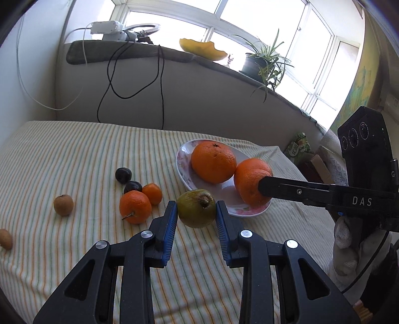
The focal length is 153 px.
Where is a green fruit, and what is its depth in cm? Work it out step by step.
Location: (193, 212)
Opposite edges: (194, 189), (199, 228)
Size in the image = √((199 - 194)² + (228 - 189)²) = 39 px
Real size ≈ 3.1 cm
Distance = focal length × real size / size in the image = 153 × 3.1 / 39 = 12.2 cm
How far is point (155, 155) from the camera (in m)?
0.268
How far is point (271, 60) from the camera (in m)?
0.477
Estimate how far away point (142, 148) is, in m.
0.270
